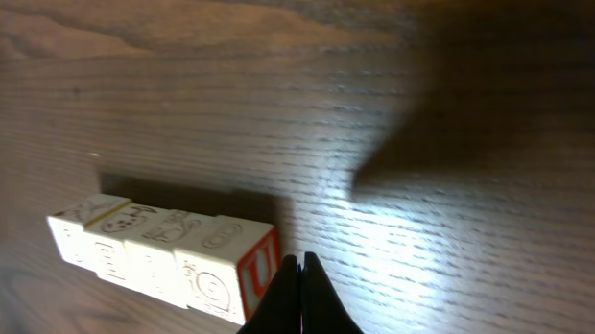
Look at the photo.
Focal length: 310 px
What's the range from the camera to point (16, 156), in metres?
0.213 m

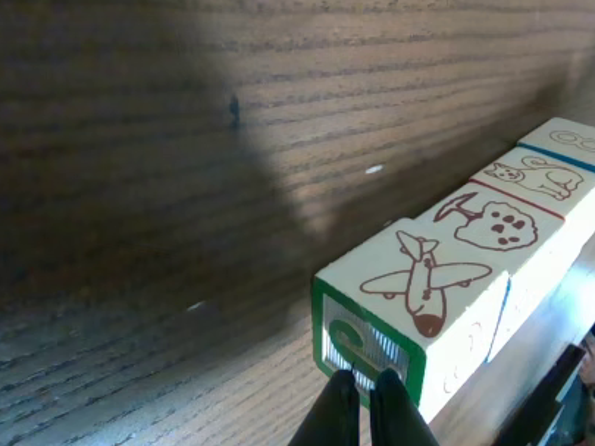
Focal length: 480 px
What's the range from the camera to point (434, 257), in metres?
0.102 m

